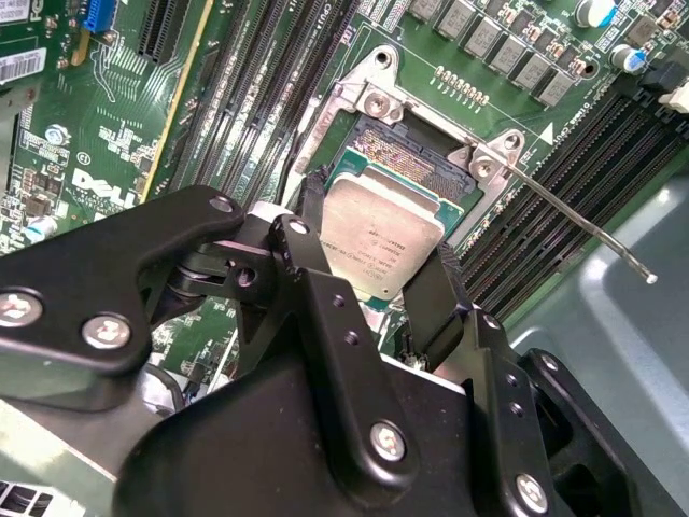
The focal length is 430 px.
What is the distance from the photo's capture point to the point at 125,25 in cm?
13.9

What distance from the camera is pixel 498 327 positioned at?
0.402ft

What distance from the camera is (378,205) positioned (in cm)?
14.3

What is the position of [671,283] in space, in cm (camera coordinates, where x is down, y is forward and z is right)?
(1.0, 15.1, 11.8)

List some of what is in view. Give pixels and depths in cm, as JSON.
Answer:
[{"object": "locking lever", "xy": [581, 221], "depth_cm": 11.8}]

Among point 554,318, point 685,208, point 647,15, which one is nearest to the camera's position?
point 647,15

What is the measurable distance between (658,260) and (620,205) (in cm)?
2.5

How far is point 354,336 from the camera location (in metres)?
0.080

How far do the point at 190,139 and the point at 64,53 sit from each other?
0.144 ft

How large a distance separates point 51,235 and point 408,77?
6.40 inches

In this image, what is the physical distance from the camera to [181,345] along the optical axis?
0.722 ft

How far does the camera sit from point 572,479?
0.091 m

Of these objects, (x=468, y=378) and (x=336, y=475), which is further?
(x=468, y=378)

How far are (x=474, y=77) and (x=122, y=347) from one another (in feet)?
0.444

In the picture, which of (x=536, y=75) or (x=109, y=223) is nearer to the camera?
(x=109, y=223)

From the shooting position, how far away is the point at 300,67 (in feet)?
0.469

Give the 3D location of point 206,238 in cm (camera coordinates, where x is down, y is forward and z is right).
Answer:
(-0.4, 9.6, -3.1)

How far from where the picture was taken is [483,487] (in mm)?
69
